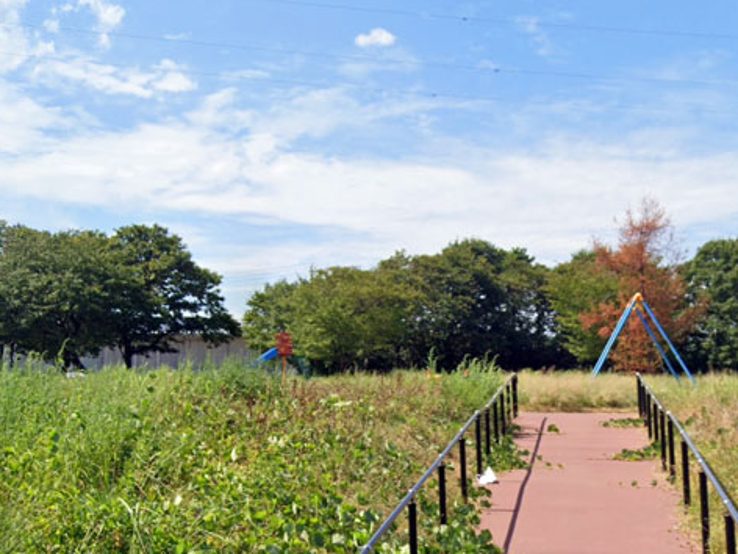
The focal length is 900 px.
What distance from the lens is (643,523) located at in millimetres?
8501

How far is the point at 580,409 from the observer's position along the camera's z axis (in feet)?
65.5

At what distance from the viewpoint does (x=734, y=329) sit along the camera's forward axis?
4622 cm

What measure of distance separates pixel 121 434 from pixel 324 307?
35.4 m

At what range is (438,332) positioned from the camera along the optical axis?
4999 centimetres

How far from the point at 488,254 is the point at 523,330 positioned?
563 cm

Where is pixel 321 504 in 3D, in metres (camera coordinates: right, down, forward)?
(-0.38, 1.85, 7.29)

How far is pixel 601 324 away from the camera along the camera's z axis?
4007cm

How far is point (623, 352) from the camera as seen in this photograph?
37.8m

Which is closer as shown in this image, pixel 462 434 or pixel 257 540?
pixel 257 540

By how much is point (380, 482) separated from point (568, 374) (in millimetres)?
16937

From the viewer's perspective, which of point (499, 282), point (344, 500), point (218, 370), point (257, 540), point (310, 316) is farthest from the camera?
point (499, 282)

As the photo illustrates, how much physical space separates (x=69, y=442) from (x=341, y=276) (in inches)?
1514

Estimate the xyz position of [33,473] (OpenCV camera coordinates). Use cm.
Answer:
(-269, 158, 734)

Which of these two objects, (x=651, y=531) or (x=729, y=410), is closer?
(x=651, y=531)

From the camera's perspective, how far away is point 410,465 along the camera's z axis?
32.2 ft

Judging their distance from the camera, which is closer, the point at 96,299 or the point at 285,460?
the point at 285,460

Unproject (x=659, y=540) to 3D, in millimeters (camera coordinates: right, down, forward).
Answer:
(2596, 2359, 7924)

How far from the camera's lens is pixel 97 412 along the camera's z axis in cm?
867

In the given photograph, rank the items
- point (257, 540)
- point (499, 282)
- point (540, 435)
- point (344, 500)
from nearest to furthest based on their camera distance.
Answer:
point (257, 540)
point (344, 500)
point (540, 435)
point (499, 282)

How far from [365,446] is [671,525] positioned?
3.14 m

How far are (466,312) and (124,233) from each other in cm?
2024

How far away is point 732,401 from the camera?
45.1 ft
